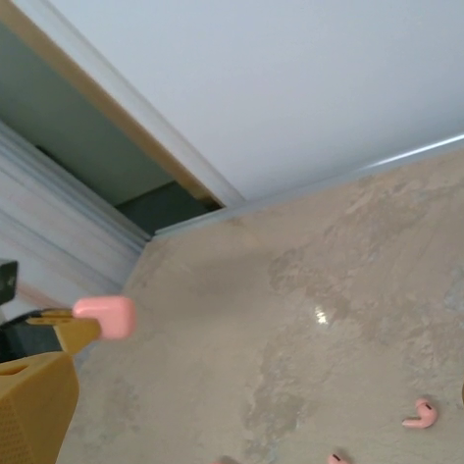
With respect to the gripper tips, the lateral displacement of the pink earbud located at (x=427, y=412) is 5.4 in to the right.
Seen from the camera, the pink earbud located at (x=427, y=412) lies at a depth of 13.2 in.
